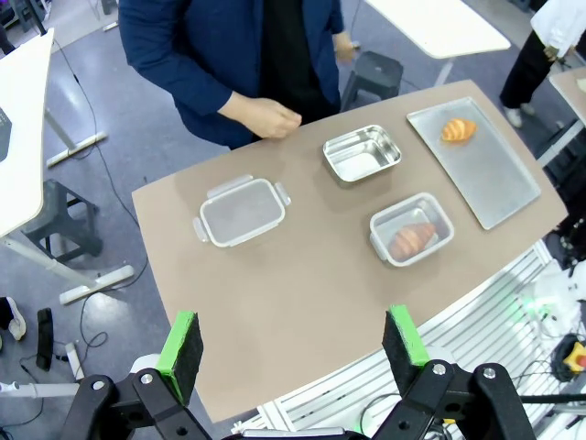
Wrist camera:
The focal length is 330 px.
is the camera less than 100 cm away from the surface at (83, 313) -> no
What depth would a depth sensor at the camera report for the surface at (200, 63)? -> ~68.8 cm
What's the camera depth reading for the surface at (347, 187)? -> ~81.9 cm
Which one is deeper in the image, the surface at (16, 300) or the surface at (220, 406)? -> the surface at (16, 300)
